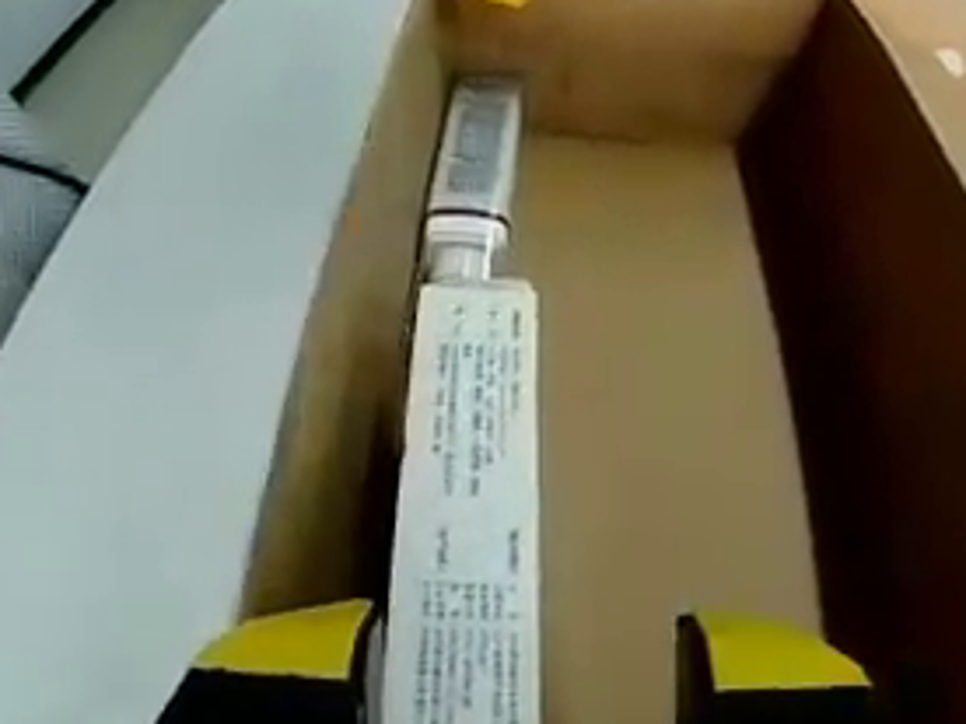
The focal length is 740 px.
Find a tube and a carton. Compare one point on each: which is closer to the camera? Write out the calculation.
Tube: pixel (477, 159), depth ≈ 25.6 cm
Carton: pixel (463, 540), depth ≈ 13.1 cm
Comparison: 13.1 < 25.6
Closer to the camera: carton
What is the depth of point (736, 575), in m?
0.188
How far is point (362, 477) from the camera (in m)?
0.163
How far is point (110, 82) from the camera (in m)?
1.629
